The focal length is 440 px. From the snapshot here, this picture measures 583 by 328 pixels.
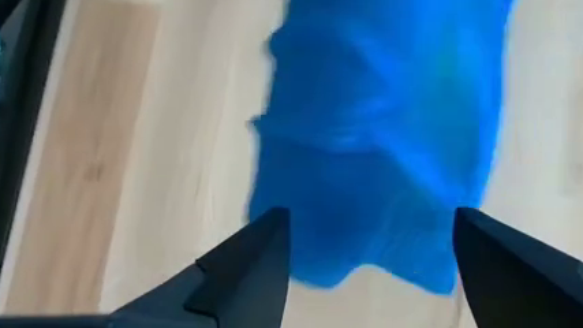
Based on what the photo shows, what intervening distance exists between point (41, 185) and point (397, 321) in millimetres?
195

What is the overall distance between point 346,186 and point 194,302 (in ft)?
0.191

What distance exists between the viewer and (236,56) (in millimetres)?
238

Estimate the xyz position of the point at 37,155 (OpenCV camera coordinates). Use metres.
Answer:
(-0.131, -0.005, 0.242)

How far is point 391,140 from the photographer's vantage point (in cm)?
11.1

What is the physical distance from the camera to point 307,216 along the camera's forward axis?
117 millimetres

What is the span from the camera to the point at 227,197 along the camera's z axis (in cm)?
23.0

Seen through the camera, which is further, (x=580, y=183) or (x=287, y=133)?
(x=580, y=183)

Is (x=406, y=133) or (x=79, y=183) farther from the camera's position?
(x=79, y=183)

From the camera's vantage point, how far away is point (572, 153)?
0.705 feet

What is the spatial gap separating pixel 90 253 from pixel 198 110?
9.0 centimetres

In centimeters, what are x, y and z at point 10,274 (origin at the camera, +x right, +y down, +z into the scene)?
(-14.1, 5.5, 23.7)

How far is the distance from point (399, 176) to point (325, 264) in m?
0.030

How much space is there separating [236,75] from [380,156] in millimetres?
142

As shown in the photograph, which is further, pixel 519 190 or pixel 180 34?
pixel 180 34

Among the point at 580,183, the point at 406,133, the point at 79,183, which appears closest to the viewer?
the point at 406,133

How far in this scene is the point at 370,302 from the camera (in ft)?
0.716

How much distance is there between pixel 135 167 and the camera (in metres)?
0.237

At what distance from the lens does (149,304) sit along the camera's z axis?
0.212ft

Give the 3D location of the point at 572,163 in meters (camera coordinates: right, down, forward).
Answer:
(0.145, 0.000, 0.214)

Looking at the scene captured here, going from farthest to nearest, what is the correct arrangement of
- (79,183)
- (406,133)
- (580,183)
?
(79,183), (580,183), (406,133)

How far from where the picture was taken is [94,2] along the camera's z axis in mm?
249
